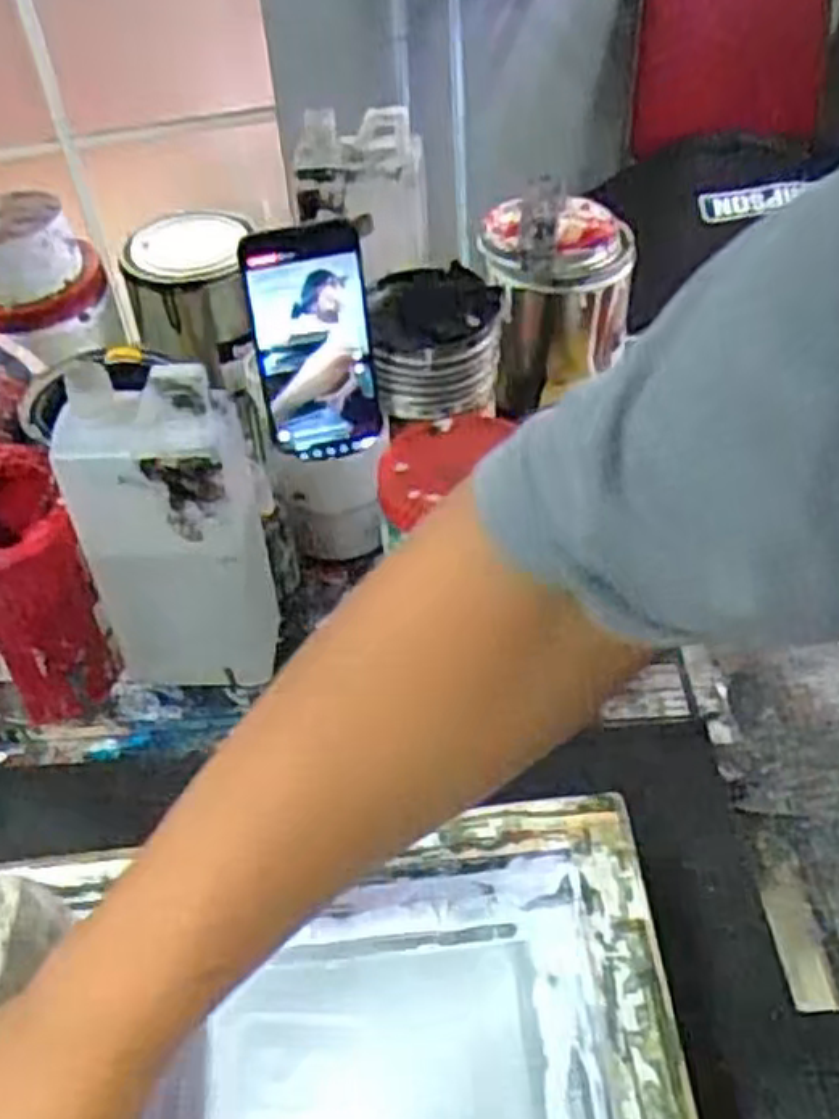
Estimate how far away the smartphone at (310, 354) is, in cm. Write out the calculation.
Edges: (293, 226), (333, 458)
Physical size across the line of sight ≈ 15.4 cm
Size in the image = sqrt((333 - 293)^2 + (458 - 226)^2) = 235 px
Focal length ≈ 1040 px
Distance = focal length * physical size / size in the image = 1040 * 15.4 / 235 = 68.2 cm
